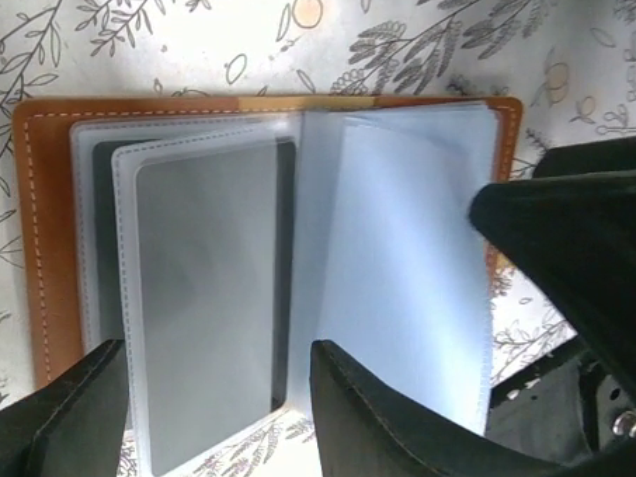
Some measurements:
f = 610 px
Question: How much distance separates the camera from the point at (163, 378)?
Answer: 170 millimeters

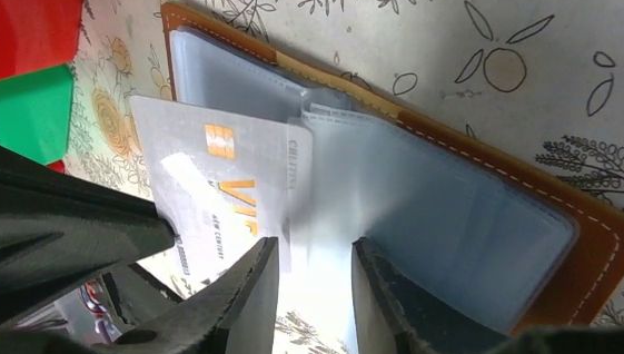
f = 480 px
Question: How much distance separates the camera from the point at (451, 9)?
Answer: 102 millimeters

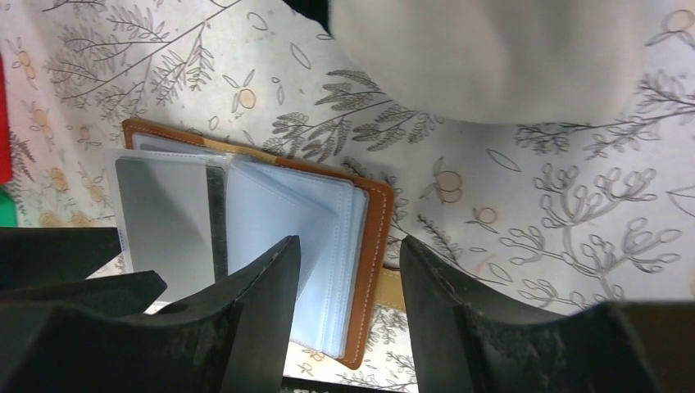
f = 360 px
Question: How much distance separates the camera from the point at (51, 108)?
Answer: 226 millimeters

